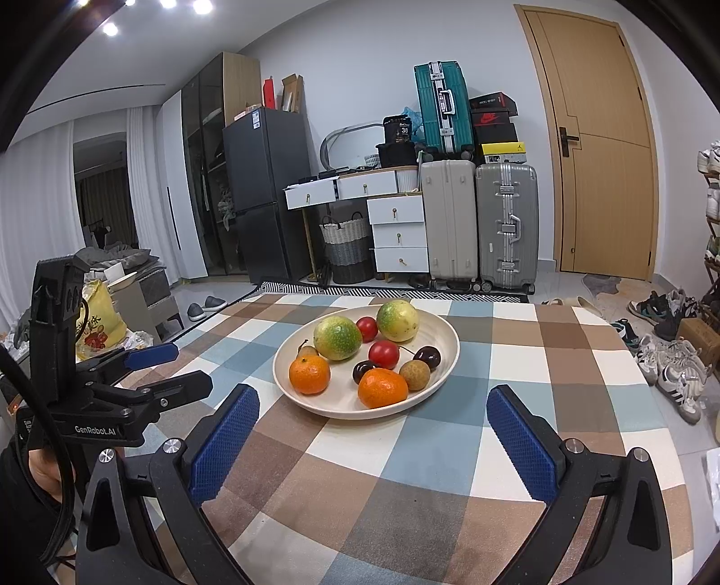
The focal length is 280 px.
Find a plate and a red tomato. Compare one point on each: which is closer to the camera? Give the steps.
Plate: pixel (338, 401), depth ≈ 28.0 cm
Red tomato: pixel (383, 354), depth ≈ 31.2 cm
Compare the depths: 28.0 < 31.2
Closer to the camera: plate
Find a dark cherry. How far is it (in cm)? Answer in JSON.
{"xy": [428, 354], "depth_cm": 29.6}
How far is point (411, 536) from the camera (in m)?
0.142
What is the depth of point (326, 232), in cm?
210.0
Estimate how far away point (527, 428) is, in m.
0.075
